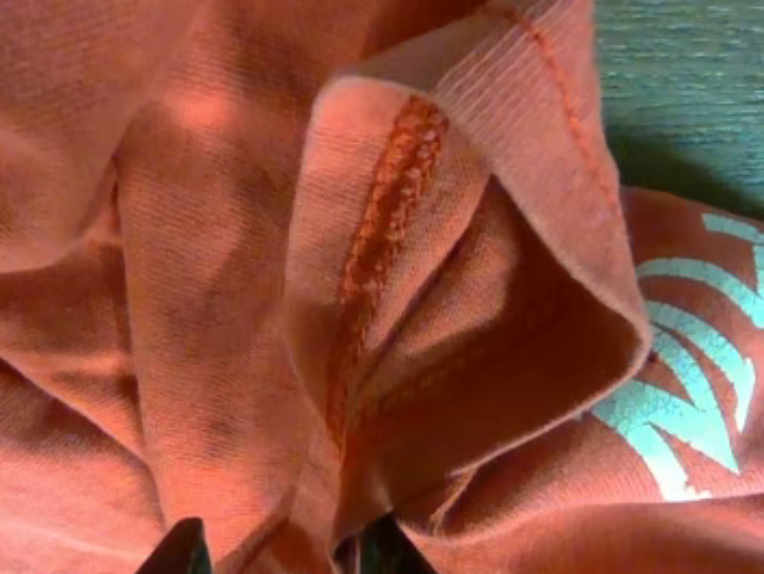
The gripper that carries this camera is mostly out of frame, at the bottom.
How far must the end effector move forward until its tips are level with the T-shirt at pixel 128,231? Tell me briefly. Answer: 0.035 metres along the approach axis.
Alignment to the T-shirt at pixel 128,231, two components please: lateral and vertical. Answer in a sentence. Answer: Shift 0.025 metres left and 0.033 metres up.
